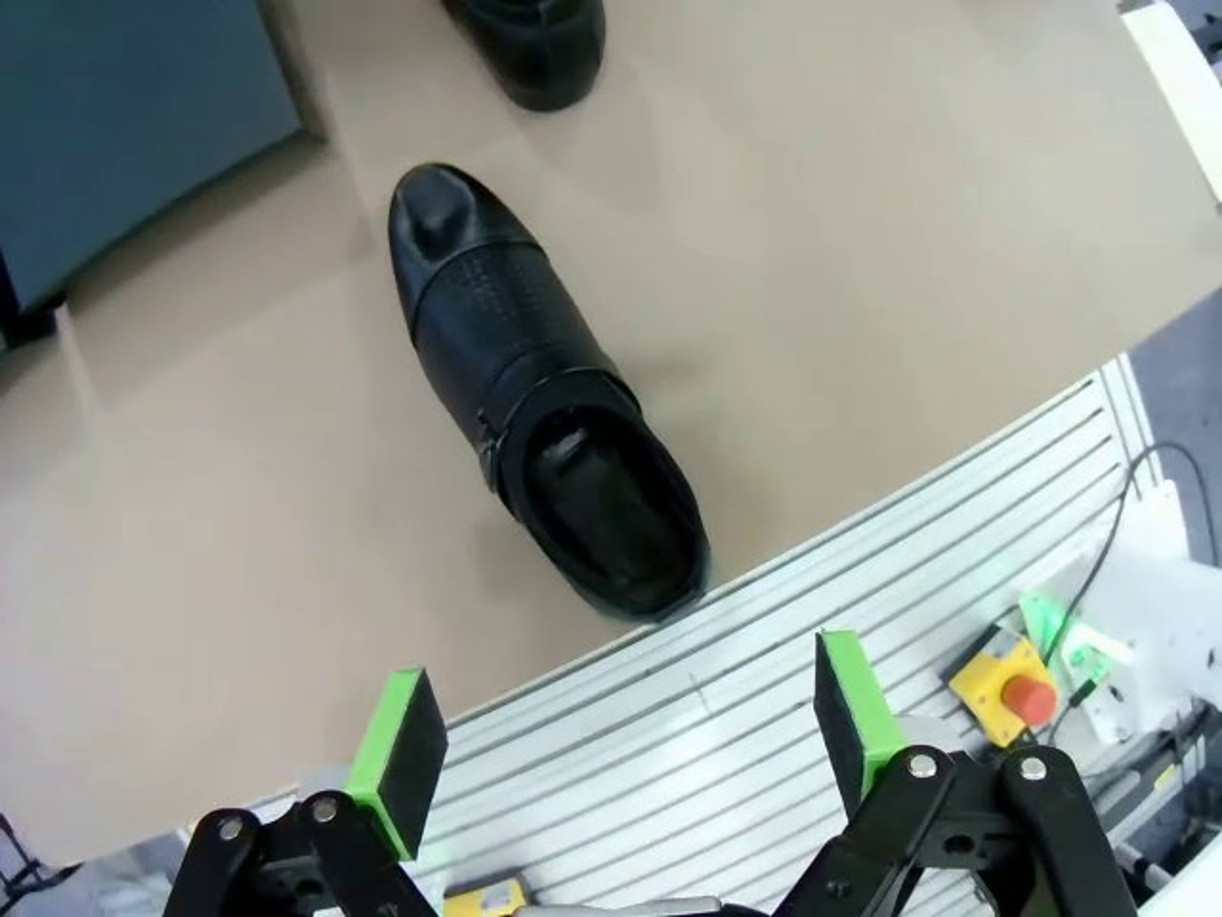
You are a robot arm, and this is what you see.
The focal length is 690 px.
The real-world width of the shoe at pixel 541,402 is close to 8 cm.
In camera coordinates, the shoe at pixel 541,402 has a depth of 29 cm.
